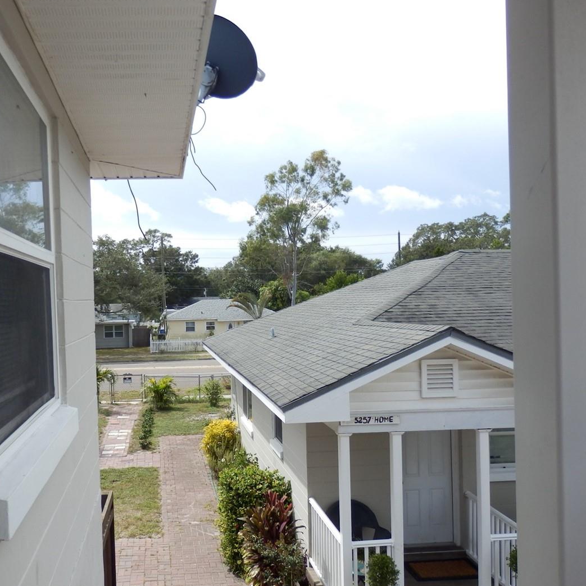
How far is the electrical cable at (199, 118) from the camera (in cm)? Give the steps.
Edges: (200, 102), (194, 137)
True span ≈ 19.4 cm
Span in pixels = √((200 − 194)² + (137 − 102)²) = 36 px
Focal length ≈ 650 px
Distance = focal length × true span ÷ span in pixels = 650 × 19.4 ÷ 36 = 350.3 cm
